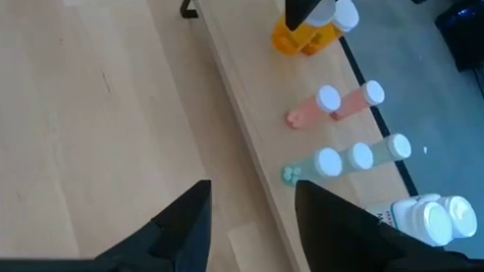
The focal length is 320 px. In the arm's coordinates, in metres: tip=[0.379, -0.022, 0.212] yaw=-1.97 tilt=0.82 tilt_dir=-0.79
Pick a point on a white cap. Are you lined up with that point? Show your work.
White cap: pixel (328, 96)
Going straight down, the gripper lands at: (138, 248)
Offset right in the picture ≈ 0.152 m
Offset up in the picture ≈ 0.140 m
Picture right, in the arm's axes = (cos(yaw), sin(yaw)) = (cos(-1.97), sin(-1.97)) = (-0.389, -0.921)
Picture up, in the arm's axes = (-sin(yaw), cos(yaw)) = (0.921, -0.389)
Move = offset right × picture right + offset up × picture up = 0.152 × (-0.389, -0.921) + 0.140 × (0.921, -0.389) = (0.070, -0.194) m
New position = tip + move = (0.379, -0.022) + (0.070, -0.194) = (0.449, -0.216) m
Length of the move = √(0.070² + (-0.194)²) = 0.206 m
Lined up (within 0.02 m)? 0.206 ≥ 0.02, so no
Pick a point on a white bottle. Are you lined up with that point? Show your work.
White bottle: pixel (419, 219)
Going straight down, the gripper lands at: (138, 248)
Offset right in the picture ≈ 0.230 m
Offset up in the picture ≈ 0.025 m
Picture right, in the arm's axes = (cos(yaw), sin(yaw)) = (cos(-1.97), sin(-1.97)) = (-0.389, -0.921)
Picture up, in the arm's axes = (-sin(yaw), cos(yaw)) = (0.921, -0.389)
Move = offset right × picture right + offset up × picture up = 0.230 × (-0.389, -0.921) + 0.025 × (0.921, -0.389) = (-0.066, -0.222) m
New position = tip + move = (0.379, -0.022) + (-0.066, -0.222) = (0.313, -0.244) m
Length of the move = √((-0.066)² + (-0.222)²) = 0.232 m
Lined up (within 0.02 m)? 0.232 ≥ 0.02, so no
